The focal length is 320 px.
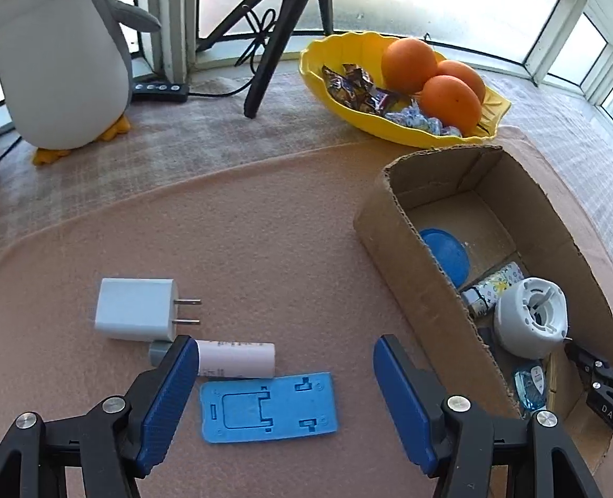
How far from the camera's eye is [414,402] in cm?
7.6

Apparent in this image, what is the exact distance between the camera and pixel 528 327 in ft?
0.57

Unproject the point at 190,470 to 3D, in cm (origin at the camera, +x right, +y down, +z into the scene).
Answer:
(-6.3, 12.3, 14.1)

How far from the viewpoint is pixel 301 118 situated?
1.014 ft

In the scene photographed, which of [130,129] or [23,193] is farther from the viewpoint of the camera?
[130,129]

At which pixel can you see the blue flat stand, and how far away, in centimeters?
(269, 405), 16.6 centimeters

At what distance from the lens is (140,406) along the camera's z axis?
0.07 metres

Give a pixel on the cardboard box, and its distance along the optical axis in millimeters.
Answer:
(419,274), 178 millimeters

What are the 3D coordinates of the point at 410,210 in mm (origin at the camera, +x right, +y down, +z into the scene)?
(87, -32, 260)

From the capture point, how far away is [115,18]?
178mm

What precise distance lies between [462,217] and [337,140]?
138 millimetres

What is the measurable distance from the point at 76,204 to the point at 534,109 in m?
0.80

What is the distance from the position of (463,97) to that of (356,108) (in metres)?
0.13

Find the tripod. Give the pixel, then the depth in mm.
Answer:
(287,11), 237 mm

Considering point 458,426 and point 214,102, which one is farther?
point 214,102

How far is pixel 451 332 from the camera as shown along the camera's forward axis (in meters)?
0.17

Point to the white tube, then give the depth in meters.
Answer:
[235,357], 0.163 meters

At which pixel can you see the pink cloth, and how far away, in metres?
[292,232], 0.234 metres

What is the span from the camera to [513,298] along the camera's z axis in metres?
0.19

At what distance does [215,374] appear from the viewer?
0.16 m

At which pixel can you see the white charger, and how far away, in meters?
(134,308), 0.160 meters

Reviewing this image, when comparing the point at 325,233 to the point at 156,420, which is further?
the point at 325,233

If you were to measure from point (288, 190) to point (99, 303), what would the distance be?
161 mm
